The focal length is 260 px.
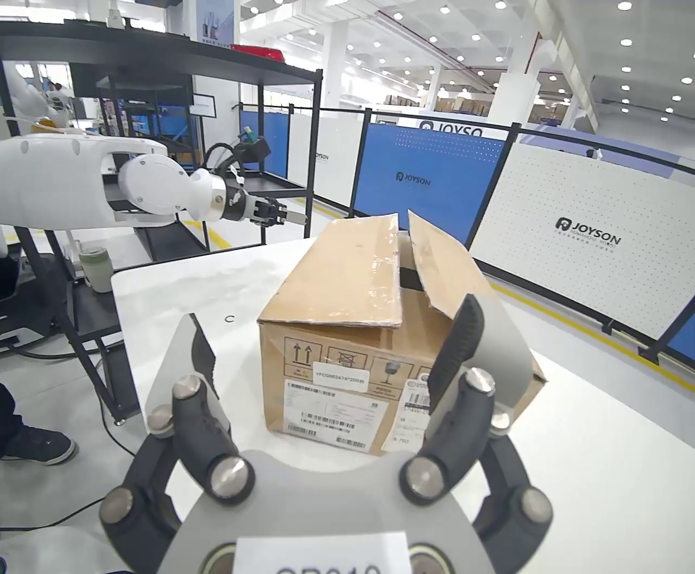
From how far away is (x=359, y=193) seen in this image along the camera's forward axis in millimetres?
3165

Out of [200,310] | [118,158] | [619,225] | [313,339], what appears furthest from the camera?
[619,225]

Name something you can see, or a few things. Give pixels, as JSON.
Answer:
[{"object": "box", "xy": [348, 305]}]

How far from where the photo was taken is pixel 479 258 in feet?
7.86

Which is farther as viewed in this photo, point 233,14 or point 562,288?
point 233,14

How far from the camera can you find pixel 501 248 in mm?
2228

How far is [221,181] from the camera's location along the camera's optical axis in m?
0.40

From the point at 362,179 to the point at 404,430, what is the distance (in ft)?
10.35

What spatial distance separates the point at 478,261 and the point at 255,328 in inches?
96.68

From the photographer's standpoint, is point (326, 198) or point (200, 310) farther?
point (326, 198)

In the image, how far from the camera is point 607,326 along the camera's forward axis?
1.80m

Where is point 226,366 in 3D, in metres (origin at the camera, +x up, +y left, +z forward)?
(-0.106, 0.157, 0.365)

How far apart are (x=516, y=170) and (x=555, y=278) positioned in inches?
35.54

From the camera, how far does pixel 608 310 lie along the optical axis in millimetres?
1799

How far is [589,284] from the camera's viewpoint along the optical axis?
1.84 meters

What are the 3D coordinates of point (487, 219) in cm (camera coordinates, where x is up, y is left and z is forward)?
(60.7, -129.1, 225.1)

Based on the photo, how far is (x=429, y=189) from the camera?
2546 mm

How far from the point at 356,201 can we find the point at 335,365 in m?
3.22
